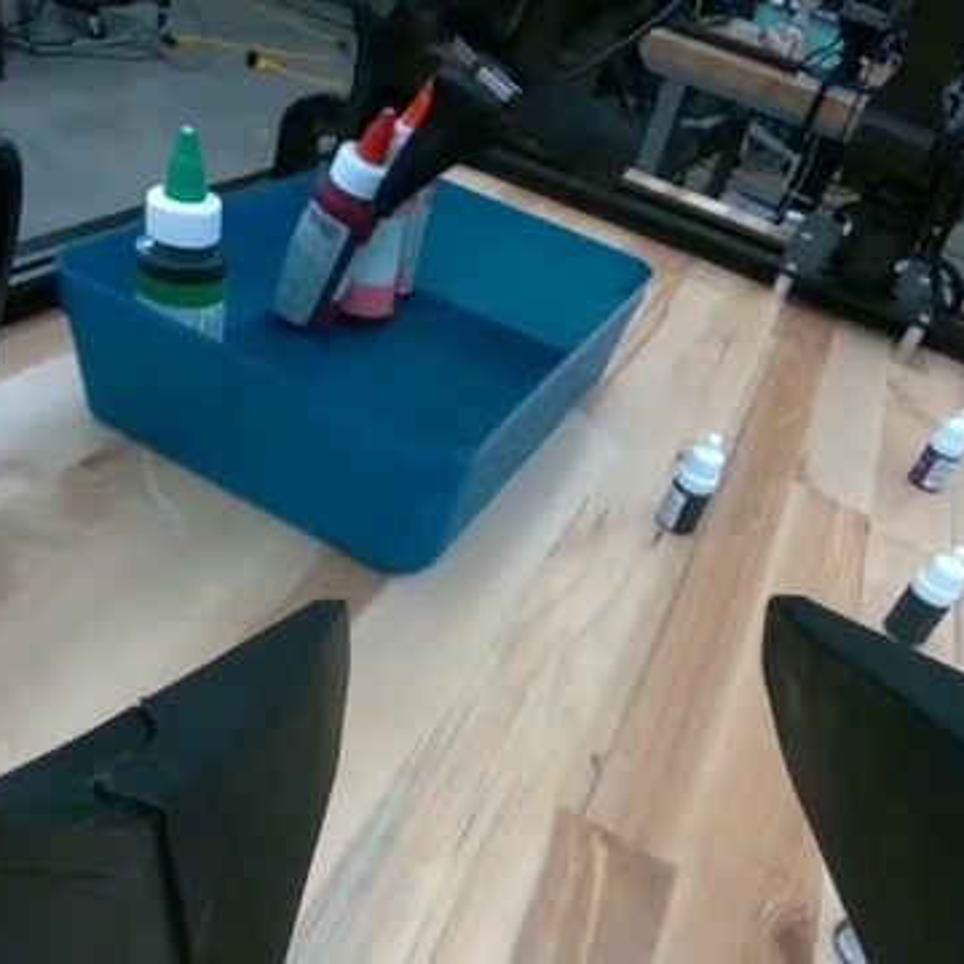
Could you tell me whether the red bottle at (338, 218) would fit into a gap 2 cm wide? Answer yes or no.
No
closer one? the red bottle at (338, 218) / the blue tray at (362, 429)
The nearer one is the blue tray.
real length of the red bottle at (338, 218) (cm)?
11.9 cm or so.
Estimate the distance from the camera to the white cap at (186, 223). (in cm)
32.0 cm from the camera.
